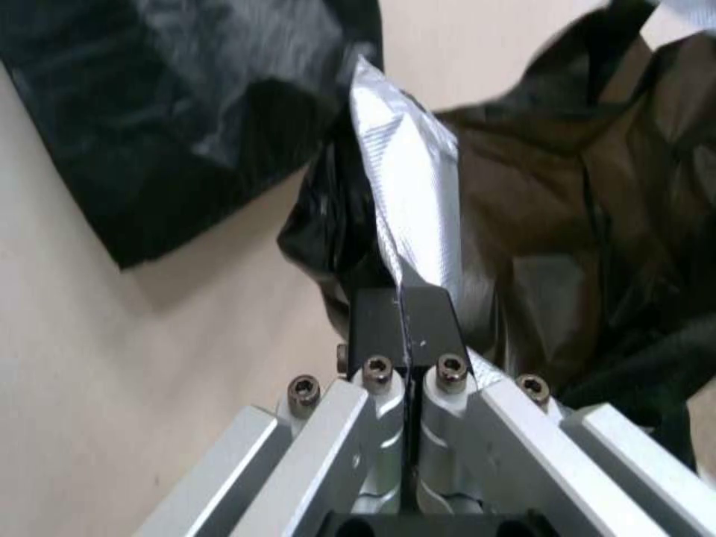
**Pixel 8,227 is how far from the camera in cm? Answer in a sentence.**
Pixel 8,227 appears at a camera distance of 30.9 cm.

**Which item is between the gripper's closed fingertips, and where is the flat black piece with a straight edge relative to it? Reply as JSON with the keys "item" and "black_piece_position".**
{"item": "crinkled shiny silver material", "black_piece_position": "to its left"}

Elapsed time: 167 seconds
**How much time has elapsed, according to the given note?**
167 seconds

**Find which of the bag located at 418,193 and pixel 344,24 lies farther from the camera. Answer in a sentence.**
Of the pair the bag located at 418,193 and pixel 344,24, the one farther out is pixel 344,24.

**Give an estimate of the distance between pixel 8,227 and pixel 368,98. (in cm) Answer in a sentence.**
The vector from pixel 8,227 to pixel 368,98 has a length of 34.4 cm.

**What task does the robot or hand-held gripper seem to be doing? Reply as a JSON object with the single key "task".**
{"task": "grasping a piece of crinkled silver wrapping or bag material, perhaps to pick it up or sort it"}

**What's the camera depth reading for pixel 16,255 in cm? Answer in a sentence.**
The distance from the camera to pixel 16,255 is 31.7 cm.

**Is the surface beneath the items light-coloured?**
Yes, the surface is a light beige colour.

